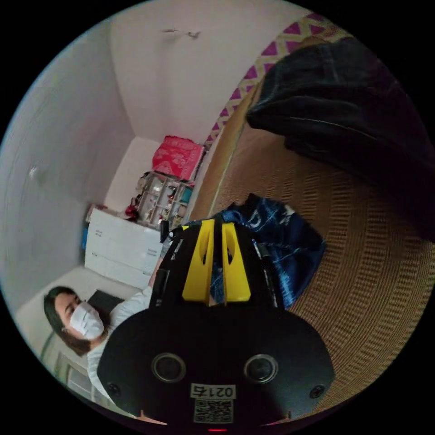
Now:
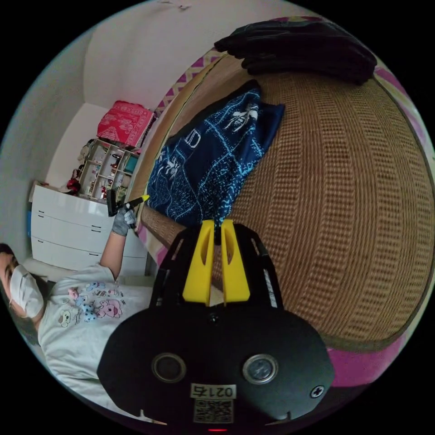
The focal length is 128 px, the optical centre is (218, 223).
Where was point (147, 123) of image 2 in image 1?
[198, 157]
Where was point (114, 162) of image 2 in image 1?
[170, 194]
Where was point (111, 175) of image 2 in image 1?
[168, 205]
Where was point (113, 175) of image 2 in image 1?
[170, 205]
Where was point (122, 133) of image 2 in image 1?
[176, 167]
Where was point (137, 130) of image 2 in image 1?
[190, 164]
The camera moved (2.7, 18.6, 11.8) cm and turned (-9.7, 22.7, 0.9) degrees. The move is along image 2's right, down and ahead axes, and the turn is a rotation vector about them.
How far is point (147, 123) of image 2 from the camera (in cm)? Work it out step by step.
In image 1: (198, 157)
Lens distortion: too large to triangulate
Depth by eye ≈ 216.2 cm
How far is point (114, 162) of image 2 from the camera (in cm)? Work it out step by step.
In image 1: (170, 194)
Lens distortion: too large to triangulate
Depth by eye ≈ 234.2 cm
